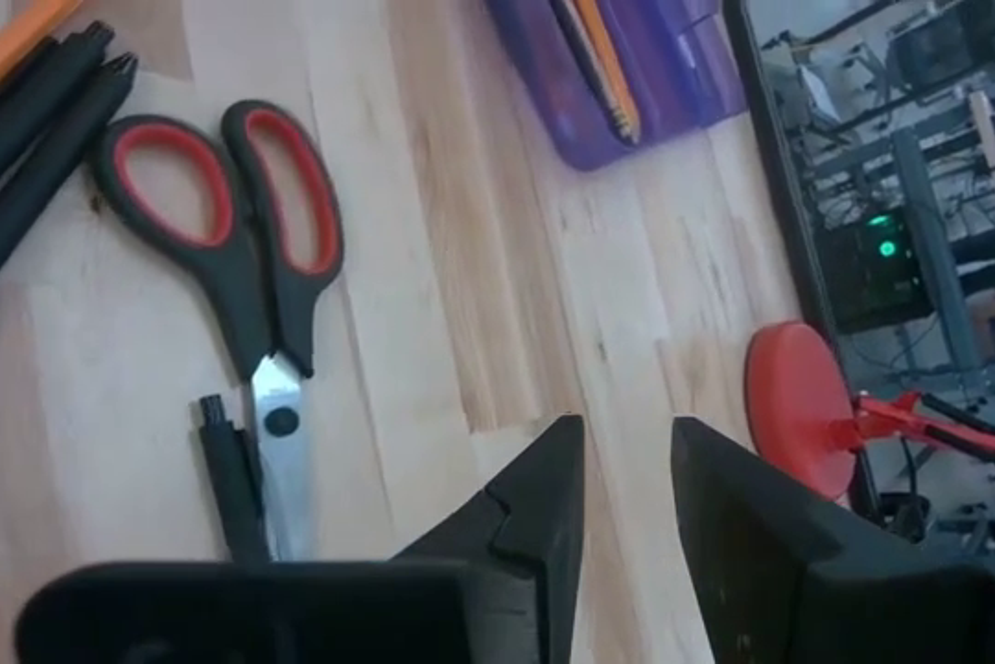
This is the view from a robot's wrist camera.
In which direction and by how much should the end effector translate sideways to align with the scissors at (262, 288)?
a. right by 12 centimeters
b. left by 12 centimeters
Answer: b. left by 12 centimeters
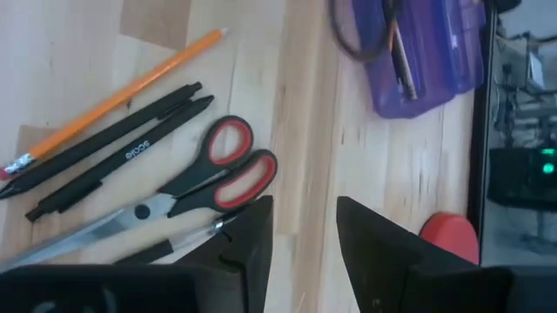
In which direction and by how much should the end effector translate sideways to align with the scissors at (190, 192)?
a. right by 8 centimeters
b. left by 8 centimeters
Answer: b. left by 8 centimeters
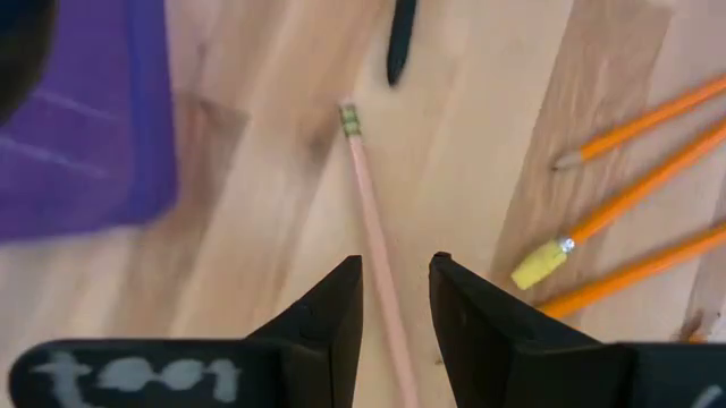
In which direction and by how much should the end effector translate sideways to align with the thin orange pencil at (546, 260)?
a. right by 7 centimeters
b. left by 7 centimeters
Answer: a. right by 7 centimeters
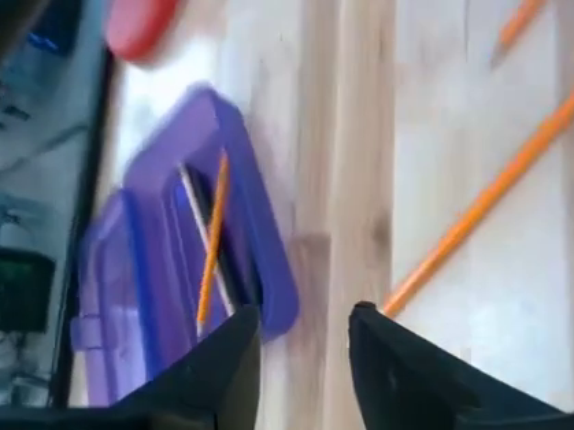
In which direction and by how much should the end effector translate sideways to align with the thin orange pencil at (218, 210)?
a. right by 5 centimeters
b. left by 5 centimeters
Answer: b. left by 5 centimeters
